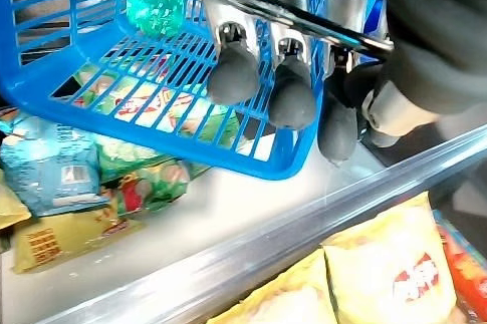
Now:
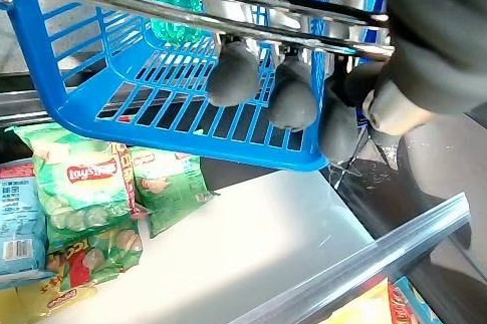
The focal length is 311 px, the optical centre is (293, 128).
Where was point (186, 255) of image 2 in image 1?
[224, 195]
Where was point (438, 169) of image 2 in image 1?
[462, 115]
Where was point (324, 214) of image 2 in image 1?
[351, 162]
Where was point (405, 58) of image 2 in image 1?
on the gripper
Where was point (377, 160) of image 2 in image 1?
hidden
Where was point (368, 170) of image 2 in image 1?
hidden
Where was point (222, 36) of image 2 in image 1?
on the gripper
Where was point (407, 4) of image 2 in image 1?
on the gripper
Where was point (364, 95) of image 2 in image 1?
on the gripper
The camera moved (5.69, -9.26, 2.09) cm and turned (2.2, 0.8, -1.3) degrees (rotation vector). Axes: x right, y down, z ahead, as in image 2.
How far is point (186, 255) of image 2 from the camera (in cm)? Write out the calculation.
Same point in image 1: (224, 195)
Lens distortion: small
With the camera's turn undone = (224, 195) rotated by (-2.2, -0.8, 1.3) degrees = (217, 206)
Parallax in y = 206 - 255 = -49 px
Pixels from centre = 206 - 128 = 78 px
Depth = (focal length * move down - pixels from centre * move ahead) / parallax = (311 * (-9.26) - 78 * 2.09) / (-49) = (-2879.86 - 163.02) / (-49) = -3042.88 / (-49) = 62.1 cm
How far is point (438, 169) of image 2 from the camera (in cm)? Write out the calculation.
Same point in image 1: (462, 115)
Lens distortion: small
With the camera's turn undone = (462, 115) rotated by (-2.2, -0.8, 1.3) degrees = (456, 131)
Parallax in y = 131 - 169 = -38 px
Pixels from centre = 131 - 128 = 3 px
Depth = (focal length * move down - pixels from centre * move ahead) / parallax = (311 * (-9.26) - 3 * 2.09) / (-38) = (-2879.86 - 6.27) / (-38) = -2886.13 / (-38) = 76.0 cm
